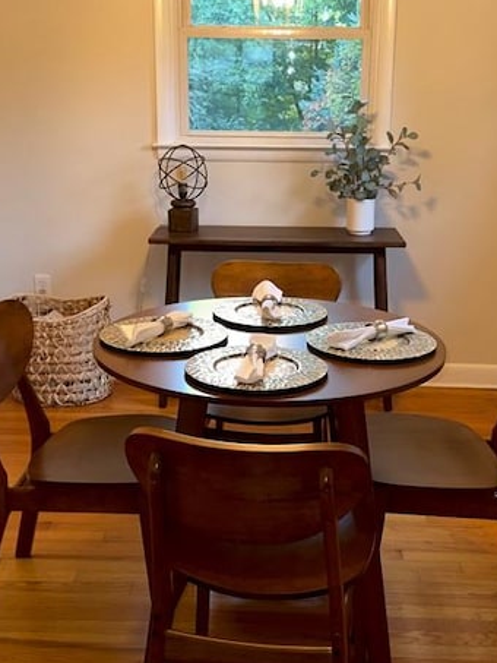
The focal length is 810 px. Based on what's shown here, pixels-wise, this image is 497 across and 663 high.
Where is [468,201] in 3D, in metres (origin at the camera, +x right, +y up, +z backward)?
(0.99, 0.58, -3.58)

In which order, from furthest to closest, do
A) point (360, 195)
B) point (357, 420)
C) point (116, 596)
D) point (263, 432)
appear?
point (360, 195) → point (263, 432) → point (116, 596) → point (357, 420)

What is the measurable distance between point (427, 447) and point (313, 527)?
29.0 inches

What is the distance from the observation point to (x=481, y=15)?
3364mm

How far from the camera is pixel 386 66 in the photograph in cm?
344

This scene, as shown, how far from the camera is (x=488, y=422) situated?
3.38m

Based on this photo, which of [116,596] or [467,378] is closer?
[116,596]

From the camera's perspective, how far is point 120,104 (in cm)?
356

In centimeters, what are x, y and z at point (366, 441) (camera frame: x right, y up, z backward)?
(28, -26, -191)

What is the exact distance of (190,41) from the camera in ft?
11.7

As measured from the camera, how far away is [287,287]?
9.08 ft

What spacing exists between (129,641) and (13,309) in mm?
910

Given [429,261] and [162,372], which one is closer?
[162,372]

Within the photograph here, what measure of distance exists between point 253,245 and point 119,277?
766mm

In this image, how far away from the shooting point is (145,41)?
11.4ft

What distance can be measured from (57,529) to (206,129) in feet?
6.21

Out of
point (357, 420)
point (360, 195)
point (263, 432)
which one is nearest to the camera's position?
point (357, 420)

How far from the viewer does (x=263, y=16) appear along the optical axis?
3486 millimetres

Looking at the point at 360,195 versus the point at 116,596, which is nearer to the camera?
the point at 116,596

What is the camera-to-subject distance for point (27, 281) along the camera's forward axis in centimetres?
379

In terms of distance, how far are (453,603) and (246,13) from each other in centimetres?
253

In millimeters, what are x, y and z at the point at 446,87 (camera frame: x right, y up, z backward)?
(862, 1063, -3458)

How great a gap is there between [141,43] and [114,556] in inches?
85.4
